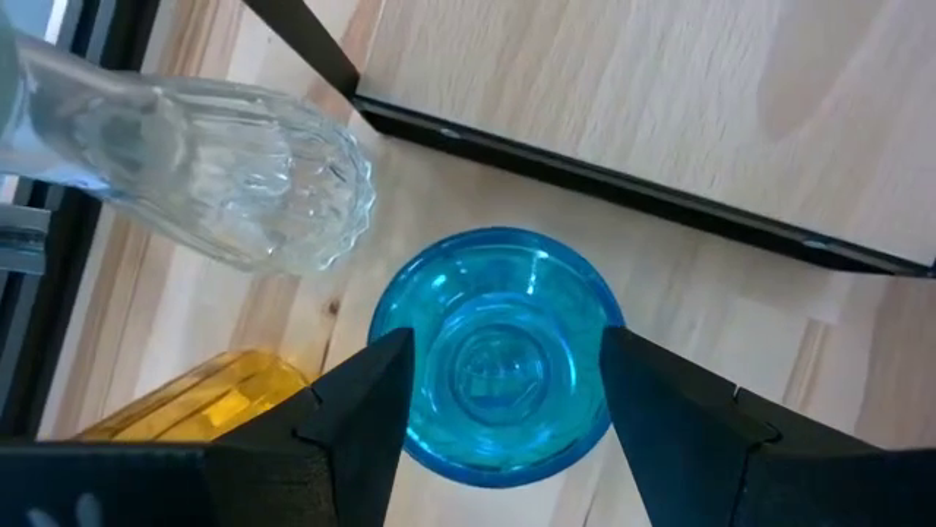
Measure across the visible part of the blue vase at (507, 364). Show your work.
Real size ~ 6.6 cm
Edge pixels: (463, 233), (545, 477)
Size in pixels = sqrt((545 - 463)**2 + (477 - 233)**2) = 257 px
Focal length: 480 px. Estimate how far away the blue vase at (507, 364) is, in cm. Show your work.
Depth = focal length * real size / size in pixels = 480 * 6.6 / 257 = 12.3 cm
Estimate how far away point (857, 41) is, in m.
0.150
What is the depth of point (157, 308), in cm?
20.6
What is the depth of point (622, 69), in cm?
15.4
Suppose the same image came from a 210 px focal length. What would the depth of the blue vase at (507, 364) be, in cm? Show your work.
Depth = focal length * real size / size in pixels = 210 * 6.6 / 257 = 5.4 cm
